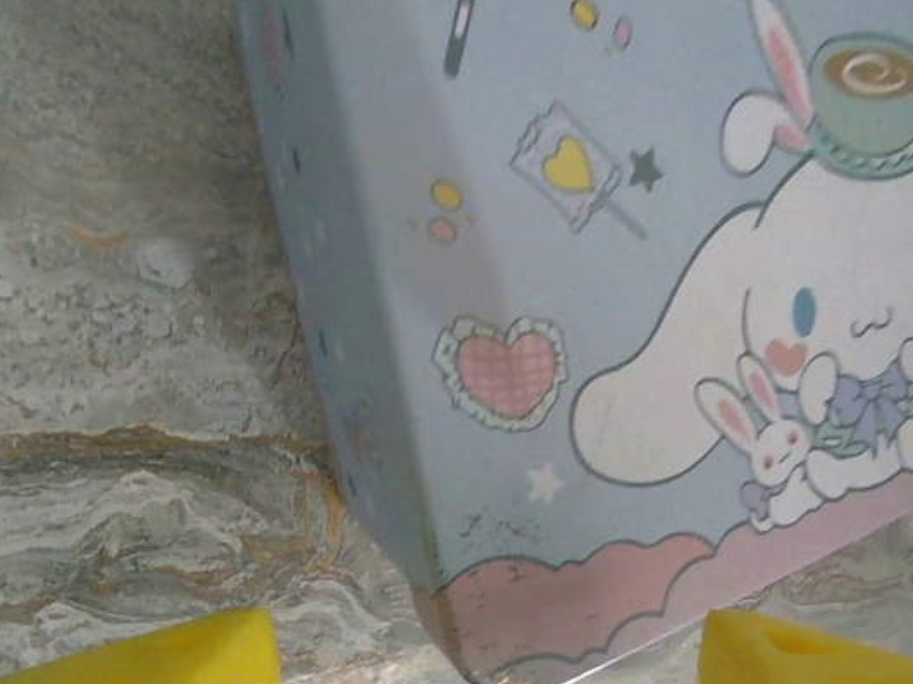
[request] what's the in-plane offset to the smooth pastel tin located at <610, 324> from the tool tip's line
a) right by 17 millimetres; down by 39 millimetres
b) right by 17 millimetres; up by 39 millimetres
[reply] b)
[request] How far is the smooth pastel tin located at <610, 324> in front of your fingers, counting only the gripper's forward direction? Answer in millimetres. Roughly is fine.
[reply] 22 millimetres
